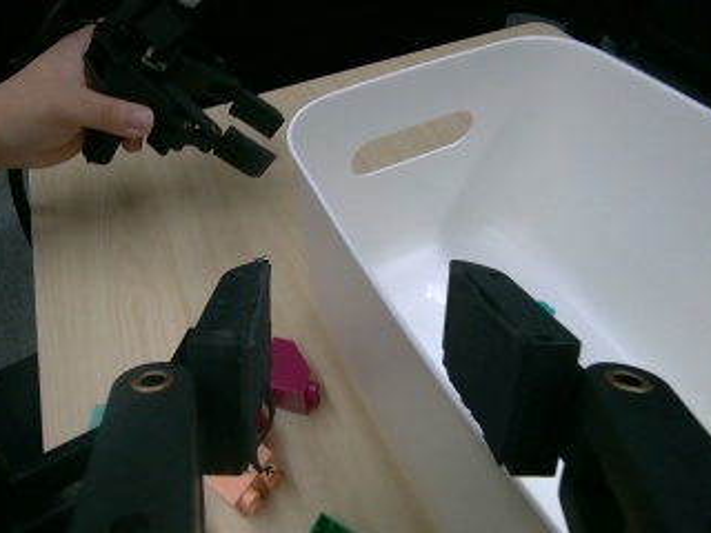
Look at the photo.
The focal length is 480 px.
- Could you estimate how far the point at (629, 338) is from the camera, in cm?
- 31 centimetres
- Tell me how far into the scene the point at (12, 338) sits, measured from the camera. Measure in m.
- 1.00 metres
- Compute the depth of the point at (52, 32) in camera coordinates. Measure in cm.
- 32 centimetres
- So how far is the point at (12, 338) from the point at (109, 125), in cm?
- 97 centimetres
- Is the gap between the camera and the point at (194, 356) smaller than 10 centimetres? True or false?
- True
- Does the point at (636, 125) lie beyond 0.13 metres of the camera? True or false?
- True
